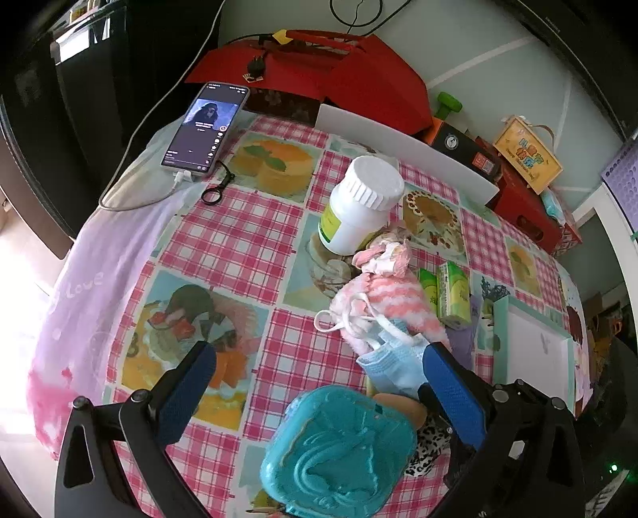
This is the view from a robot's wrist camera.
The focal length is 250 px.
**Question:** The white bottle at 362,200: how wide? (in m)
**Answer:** 0.056 m

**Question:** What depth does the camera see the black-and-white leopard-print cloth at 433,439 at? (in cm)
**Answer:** 16.2 cm

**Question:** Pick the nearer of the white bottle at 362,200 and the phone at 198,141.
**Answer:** The white bottle

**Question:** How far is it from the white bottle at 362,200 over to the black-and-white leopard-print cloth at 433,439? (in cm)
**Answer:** 21.7 cm

